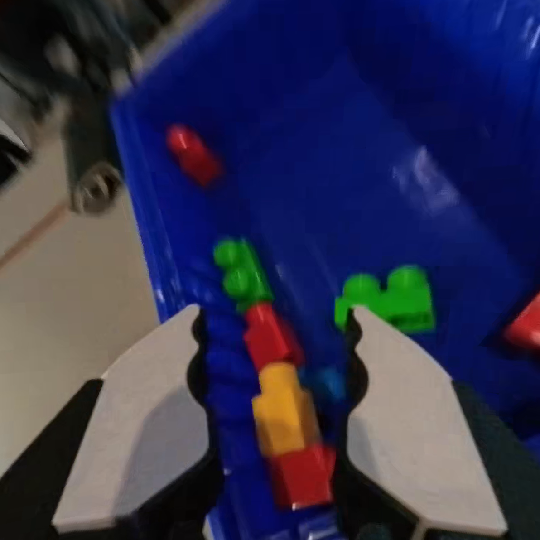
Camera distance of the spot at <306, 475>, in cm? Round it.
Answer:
Roughly 19 cm from the viewpoint.
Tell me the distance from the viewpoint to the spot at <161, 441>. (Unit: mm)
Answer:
Estimated at 71 mm.
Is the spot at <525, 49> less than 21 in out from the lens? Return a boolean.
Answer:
True
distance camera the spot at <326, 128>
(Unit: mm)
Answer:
It's roughly 386 mm from the lens.
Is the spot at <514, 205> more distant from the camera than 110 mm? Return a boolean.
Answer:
True
